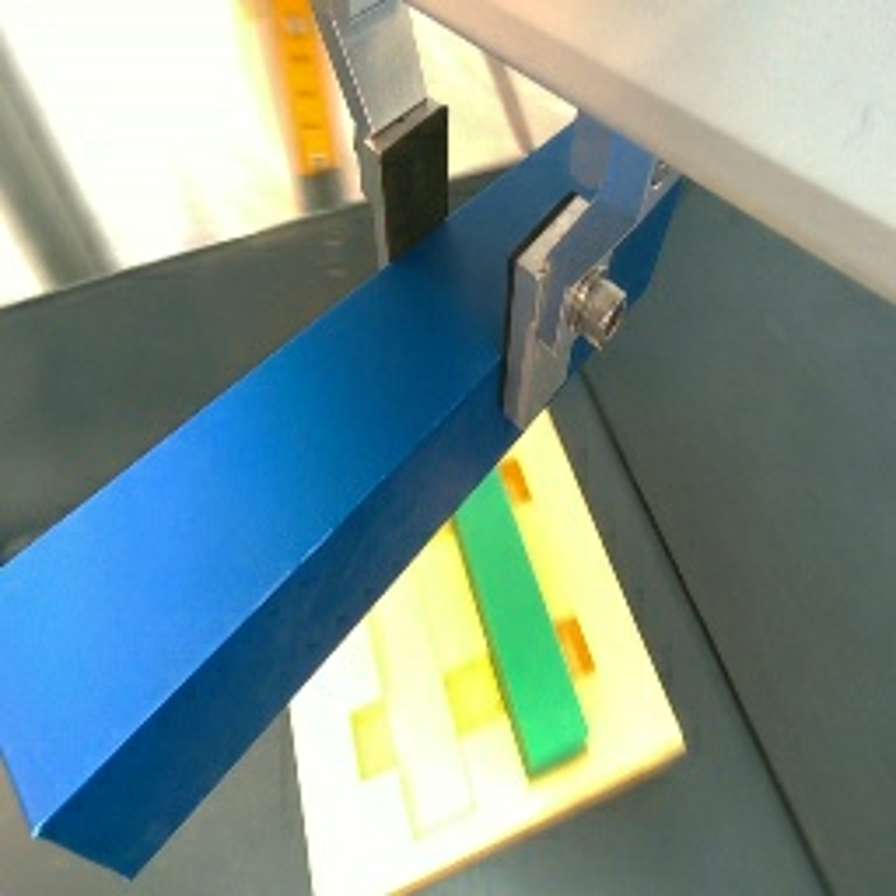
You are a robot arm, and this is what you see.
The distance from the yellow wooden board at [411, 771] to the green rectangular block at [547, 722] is 8.6cm.
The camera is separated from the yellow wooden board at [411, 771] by 32.9cm.
